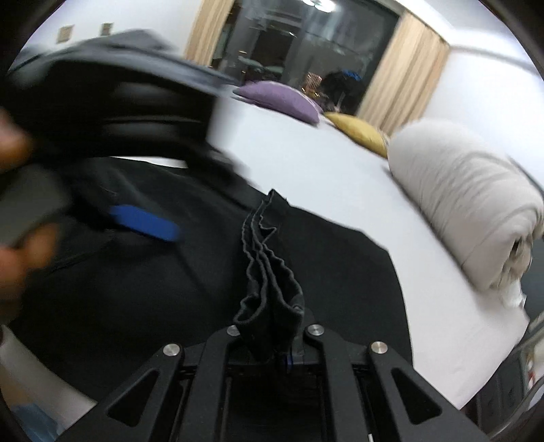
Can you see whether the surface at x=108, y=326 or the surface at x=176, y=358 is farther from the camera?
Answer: the surface at x=108, y=326
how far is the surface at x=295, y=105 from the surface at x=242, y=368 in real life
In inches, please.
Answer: 38.1in
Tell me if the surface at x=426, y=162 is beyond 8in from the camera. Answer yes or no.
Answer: yes
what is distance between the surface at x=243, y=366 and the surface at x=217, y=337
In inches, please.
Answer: 0.7in
